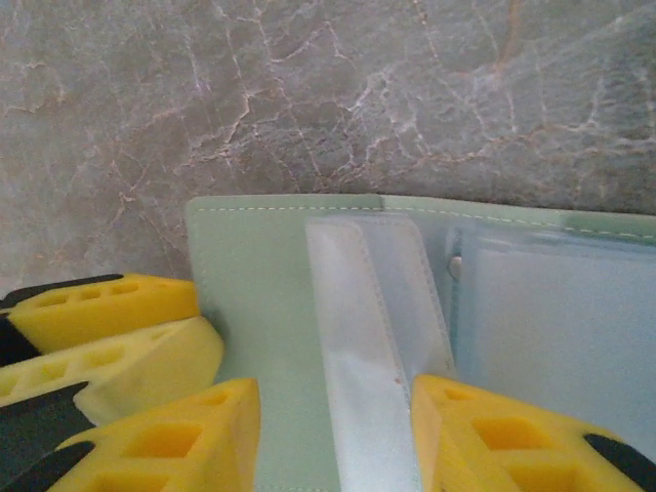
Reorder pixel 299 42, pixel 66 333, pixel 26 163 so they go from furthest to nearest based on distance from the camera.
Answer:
pixel 26 163 > pixel 66 333 > pixel 299 42

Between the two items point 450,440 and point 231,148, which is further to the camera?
point 231,148

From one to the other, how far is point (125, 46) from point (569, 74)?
0.161 metres

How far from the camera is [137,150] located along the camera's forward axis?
6.94 inches

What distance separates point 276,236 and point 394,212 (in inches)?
1.41

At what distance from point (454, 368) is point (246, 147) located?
0.306 ft

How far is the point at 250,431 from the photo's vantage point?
0.085m

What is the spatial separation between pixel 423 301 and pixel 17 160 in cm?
31.1

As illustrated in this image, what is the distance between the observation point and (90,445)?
0.064 meters

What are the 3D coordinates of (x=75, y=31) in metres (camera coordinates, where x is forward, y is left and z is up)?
(0.180, 0.117, 0.096)

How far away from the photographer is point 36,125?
23.8 centimetres

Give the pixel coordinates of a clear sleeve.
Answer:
[359, 297]

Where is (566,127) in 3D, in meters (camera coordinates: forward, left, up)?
(0.078, -0.046, 0.023)

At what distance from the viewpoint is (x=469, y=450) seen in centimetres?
6.0

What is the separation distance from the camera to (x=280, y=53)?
0.115m

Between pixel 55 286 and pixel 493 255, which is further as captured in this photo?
pixel 55 286

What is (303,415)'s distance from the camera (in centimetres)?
12.9

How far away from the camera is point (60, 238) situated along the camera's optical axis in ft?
0.873
